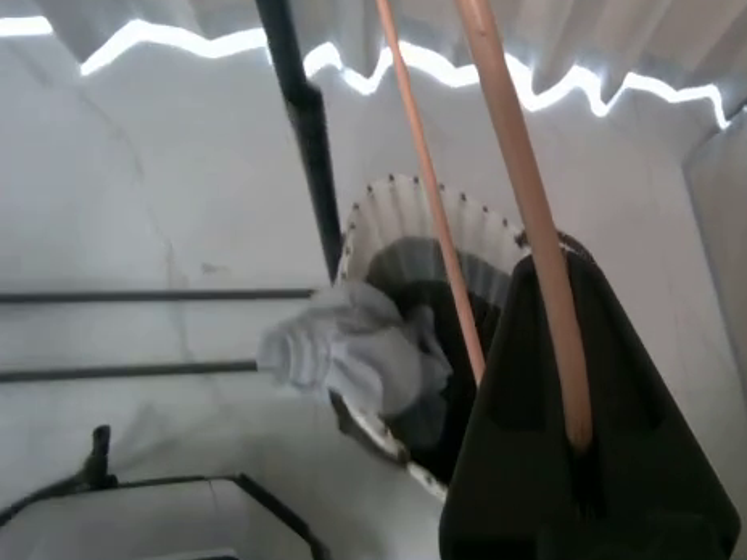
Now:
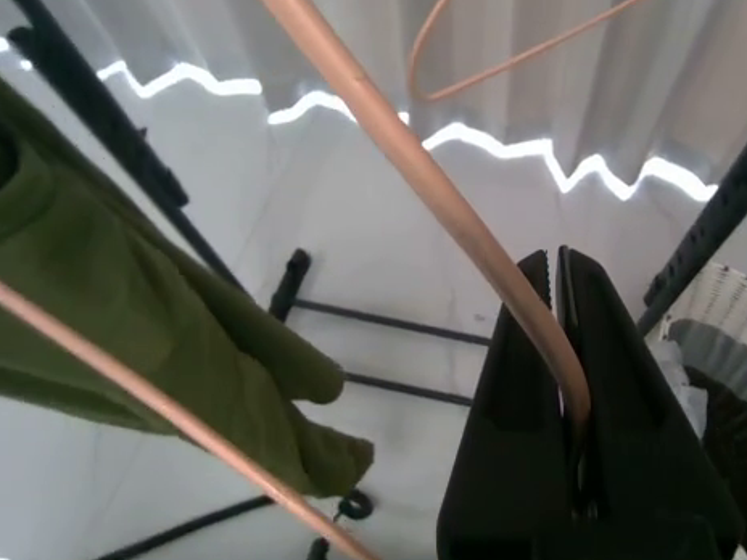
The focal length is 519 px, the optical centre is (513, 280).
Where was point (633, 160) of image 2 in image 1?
[359, 45]
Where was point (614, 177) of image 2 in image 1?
[349, 70]
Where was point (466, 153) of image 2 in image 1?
[162, 58]
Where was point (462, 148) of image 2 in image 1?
[156, 52]
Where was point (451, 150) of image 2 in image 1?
[142, 56]
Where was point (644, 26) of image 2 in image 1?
out of view
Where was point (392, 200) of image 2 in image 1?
[59, 136]
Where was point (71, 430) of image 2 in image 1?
out of view
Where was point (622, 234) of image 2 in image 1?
[368, 137]
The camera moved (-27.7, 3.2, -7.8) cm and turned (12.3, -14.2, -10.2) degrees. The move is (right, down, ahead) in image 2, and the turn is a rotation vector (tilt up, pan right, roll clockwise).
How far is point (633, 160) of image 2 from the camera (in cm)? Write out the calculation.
Same point in image 1: (359, 45)
Lens distortion: small
With the camera's turn undone = (359, 45) rotated by (-12.3, 14.2, 10.2) degrees = (527, 164)
Shift in x = 527 - 633 = -106 px
Pixels from centre = 527 - 513 = 14 px
Depth = (focal length * move right - pixels from centre * move ahead) / shift = (519 * (-27.7) - 14 * (-7.8)) / (-106) = (-14376.3 - (-109.2)) / (-106) = -14267.1 / (-106) = 134.6 cm
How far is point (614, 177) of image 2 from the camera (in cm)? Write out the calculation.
Same point in image 1: (349, 70)
Lens distortion: small
With the camera's turn undone = (349, 70) rotated by (-12.3, 14.2, 10.2) degrees = (514, 184)
Shift in x = 514 - 614 = -100 px
Pixels from centre = 514 - 513 = 1 px
Depth = (focal length * move right - pixels from centre * move ahead) / shift = (519 * (-27.7) - 1 * (-7.8)) / (-100) = (-14376.3 - (-7.8)) / (-100) = -14368.5 / (-100) = 143.7 cm
